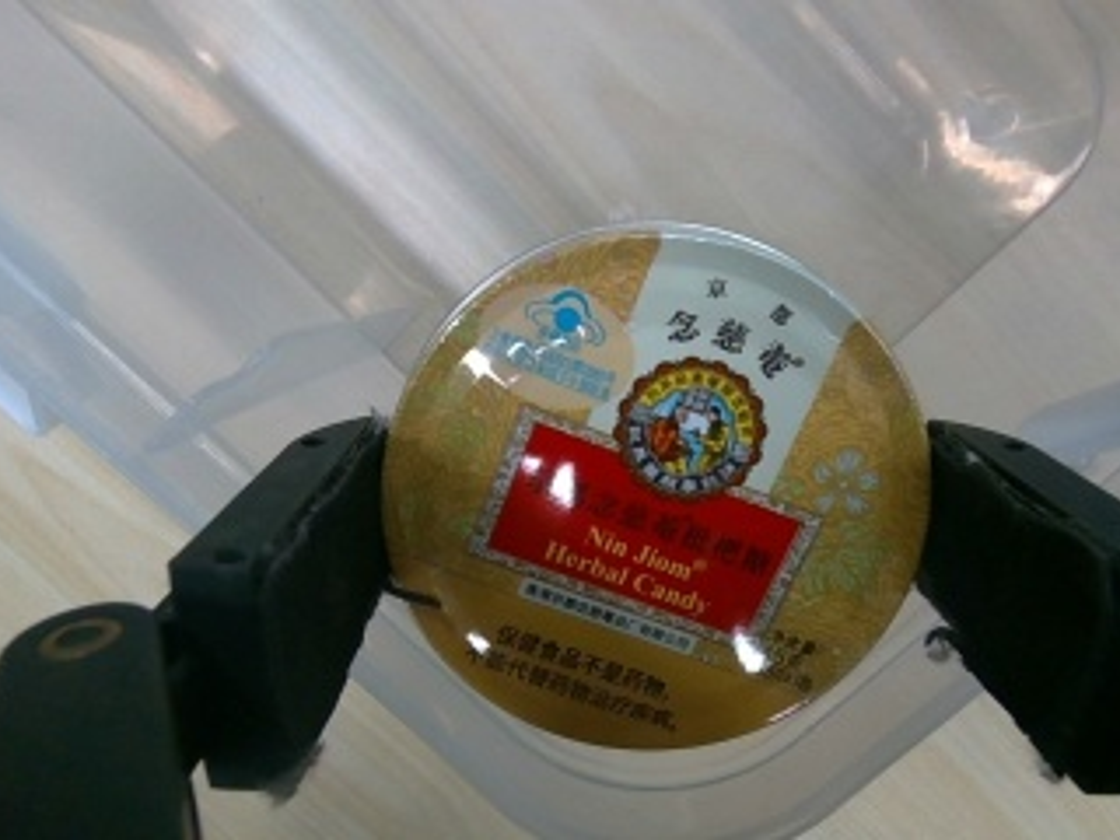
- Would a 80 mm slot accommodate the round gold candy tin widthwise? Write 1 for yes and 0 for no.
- 1
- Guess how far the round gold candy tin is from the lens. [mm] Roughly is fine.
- 88 mm
